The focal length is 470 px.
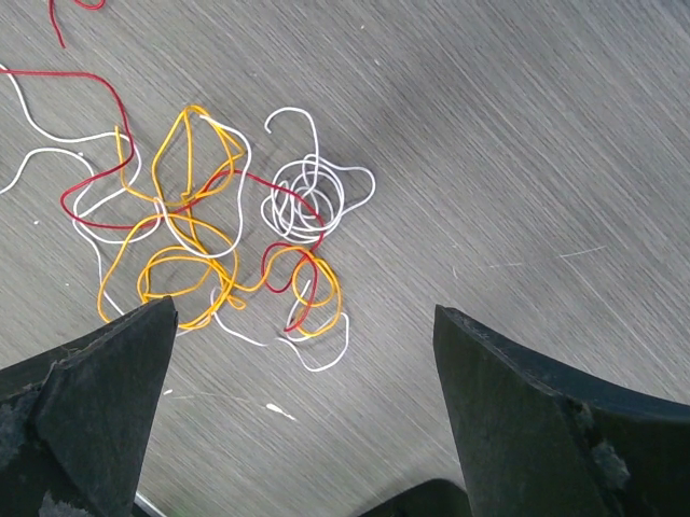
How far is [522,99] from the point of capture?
0.289 meters

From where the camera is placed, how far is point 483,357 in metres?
0.109

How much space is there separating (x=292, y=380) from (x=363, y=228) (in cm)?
12.8

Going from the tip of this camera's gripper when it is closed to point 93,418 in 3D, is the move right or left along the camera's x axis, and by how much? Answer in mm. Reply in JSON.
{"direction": "left", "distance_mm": 38}

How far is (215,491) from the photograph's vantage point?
38.1 cm

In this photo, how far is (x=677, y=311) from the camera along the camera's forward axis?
32.4cm

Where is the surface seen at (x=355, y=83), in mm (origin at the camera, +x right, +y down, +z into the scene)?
(6, -108, 288)

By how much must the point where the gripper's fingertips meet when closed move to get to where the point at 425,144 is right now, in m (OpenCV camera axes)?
(0.064, -0.089, 0.149)

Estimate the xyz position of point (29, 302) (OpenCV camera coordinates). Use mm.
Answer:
(-241, 33, 337)

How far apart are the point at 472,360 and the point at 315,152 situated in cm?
21.2

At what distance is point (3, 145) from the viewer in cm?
30.5

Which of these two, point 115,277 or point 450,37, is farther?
point 115,277

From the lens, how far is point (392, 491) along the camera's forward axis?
1.226 ft

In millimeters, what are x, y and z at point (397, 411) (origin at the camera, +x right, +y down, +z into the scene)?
(39, 115, 353)

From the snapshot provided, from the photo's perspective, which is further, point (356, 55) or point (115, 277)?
point (115, 277)

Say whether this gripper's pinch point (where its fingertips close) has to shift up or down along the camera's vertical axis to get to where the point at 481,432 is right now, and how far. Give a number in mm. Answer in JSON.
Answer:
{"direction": "down", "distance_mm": 23}

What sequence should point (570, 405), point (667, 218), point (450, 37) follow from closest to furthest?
point (570, 405) < point (450, 37) < point (667, 218)

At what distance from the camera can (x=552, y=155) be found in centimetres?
29.8

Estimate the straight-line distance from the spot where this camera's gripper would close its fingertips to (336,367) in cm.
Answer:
20.5

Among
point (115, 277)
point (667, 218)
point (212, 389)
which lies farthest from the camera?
point (212, 389)

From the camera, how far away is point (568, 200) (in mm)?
305

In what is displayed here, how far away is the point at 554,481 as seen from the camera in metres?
0.079

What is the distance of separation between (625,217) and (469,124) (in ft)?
0.382

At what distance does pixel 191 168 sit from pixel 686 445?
299 mm

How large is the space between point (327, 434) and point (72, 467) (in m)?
0.296

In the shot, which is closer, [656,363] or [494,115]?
[494,115]

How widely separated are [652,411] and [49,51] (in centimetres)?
35.7
